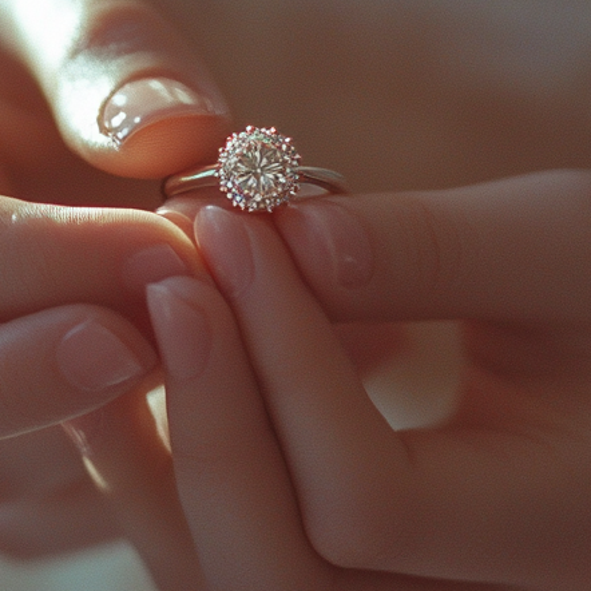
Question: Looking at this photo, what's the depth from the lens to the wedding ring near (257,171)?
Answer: About 6.8 inches

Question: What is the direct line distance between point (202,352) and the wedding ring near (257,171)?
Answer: About 0.9 inches

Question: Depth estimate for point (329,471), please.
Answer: About 6.4 inches

